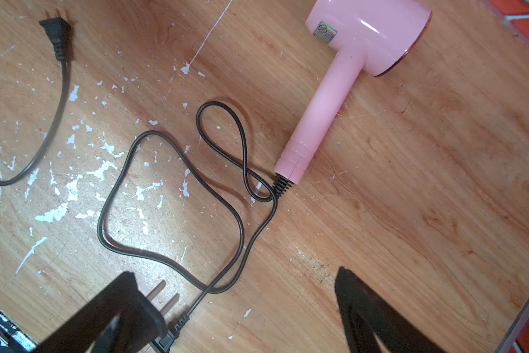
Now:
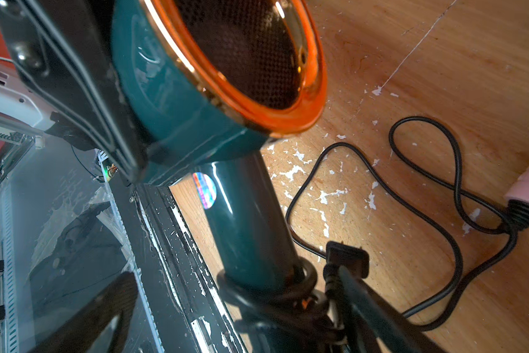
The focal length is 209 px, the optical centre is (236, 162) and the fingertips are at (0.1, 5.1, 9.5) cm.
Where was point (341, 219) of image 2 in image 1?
[158, 213]
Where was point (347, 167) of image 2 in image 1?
[161, 157]
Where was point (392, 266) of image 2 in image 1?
[203, 246]
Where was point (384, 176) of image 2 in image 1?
[194, 162]
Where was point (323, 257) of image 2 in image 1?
[144, 257]
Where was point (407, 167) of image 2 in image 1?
[212, 151]
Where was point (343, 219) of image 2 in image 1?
[161, 212]
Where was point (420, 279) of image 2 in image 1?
[223, 249]
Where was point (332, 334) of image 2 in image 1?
out of view
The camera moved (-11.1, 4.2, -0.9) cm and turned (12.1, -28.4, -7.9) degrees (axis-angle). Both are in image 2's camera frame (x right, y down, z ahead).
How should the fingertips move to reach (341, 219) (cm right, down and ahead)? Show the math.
Match in image 1: (158, 213)
Lens distortion: small
Without the rotation = (158, 213) rotated by (-12.1, 28.4, 7.9) degrees = (254, 254)
Parallax in x = 254 − 341 = -87 px
Pixels from centre = 254 − 236 = 18 px
Depth = (focal length × move right − pixels from centre × move ahead) ÷ parallax = (209 × (-11.1) − 18 × (-0.9)) ÷ (-87) = (-2319.9 − (-16.2)) ÷ (-87) = -2303.7 ÷ (-87) = 26.5 cm
Right of the camera ≈ 13.2 cm
Down from the camera ≈ 6.7 cm
Offset = (right, down, depth) − fingertips = (13.2, 6.7, 26.5) − (0.1, 5.1, 9.5) = (13.1, 1.6, 17.0) cm
Would closing now pinch that exact spot? no
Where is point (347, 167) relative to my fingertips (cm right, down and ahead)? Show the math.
Match in image 1: (161, 157)
Lens distortion: small
Without the rotation = (161, 157) rotated by (-12.1, 28.4, 7.9) degrees = (266, 199)
Parallax in x = 266 − 347 = -81 px
Pixels from centre = 266 − 236 = 30 px
Depth = (focal length × move right − pixels from centre × move ahead) ÷ parallax = (209 × (-11.1) − 30 × (-0.9)) ÷ (-81) = (-2319.9 − (-27)) ÷ (-81) = -2292.9 ÷ (-81) = 28.3 cm
Right of the camera = (x − centre x) × depth ÷ focal length = (347 − 236) × 28.3 ÷ 209 = 15.0 cm
Down from the camera = (y − centre y) × depth ÷ focal length = (167 − 162) × 28.3 ÷ 209 = 0.7 cm
Offset = (right, down, depth) − fingertips = (15.0, 0.7, 28.3) − (0.1, 5.1, 9.5) = (14.9, -4.4, 18.8) cm
Would closing now pinch that exact spot? no
